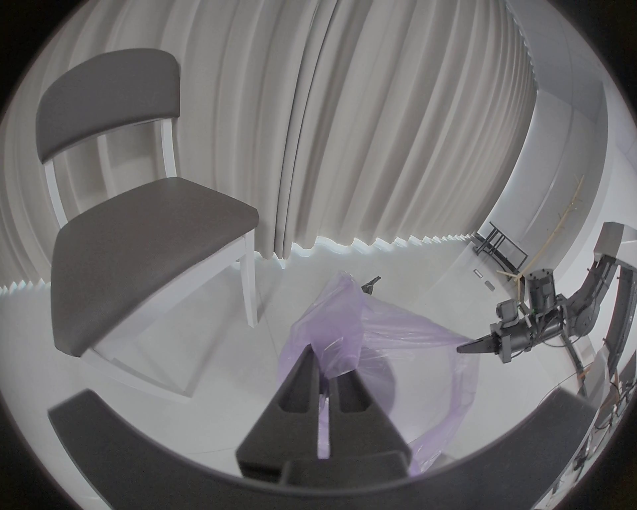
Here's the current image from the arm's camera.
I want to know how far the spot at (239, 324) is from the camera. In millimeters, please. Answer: 572 mm
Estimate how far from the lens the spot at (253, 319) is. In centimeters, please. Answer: 54.5 cm
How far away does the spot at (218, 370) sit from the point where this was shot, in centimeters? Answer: 43.2 cm
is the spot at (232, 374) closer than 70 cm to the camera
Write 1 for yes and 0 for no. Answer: 1
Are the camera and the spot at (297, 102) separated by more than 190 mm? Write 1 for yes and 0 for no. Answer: 1
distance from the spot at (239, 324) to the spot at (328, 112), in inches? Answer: 32.8 in
